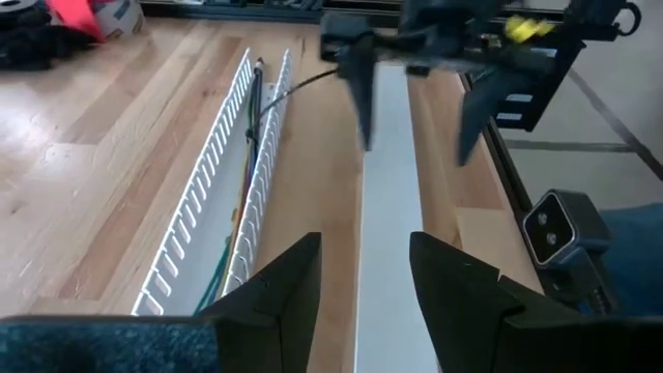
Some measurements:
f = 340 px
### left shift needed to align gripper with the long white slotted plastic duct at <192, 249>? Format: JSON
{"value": true}

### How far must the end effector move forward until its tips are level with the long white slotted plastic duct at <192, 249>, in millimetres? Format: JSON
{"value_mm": 131}

